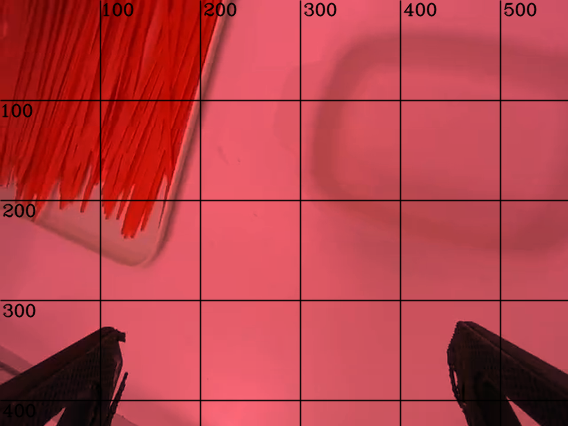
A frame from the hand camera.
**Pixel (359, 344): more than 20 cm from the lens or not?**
yes

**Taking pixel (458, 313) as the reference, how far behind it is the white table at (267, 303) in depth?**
4.0 cm

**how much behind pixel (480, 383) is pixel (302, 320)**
21.2 cm

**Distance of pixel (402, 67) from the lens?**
26.3 cm

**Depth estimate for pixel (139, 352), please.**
33.9 cm

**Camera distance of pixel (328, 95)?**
28.0 cm

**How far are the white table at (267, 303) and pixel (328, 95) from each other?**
18.1 cm

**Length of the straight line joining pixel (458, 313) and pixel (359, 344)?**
8.0 cm

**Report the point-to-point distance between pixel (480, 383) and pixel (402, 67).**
24.1 cm

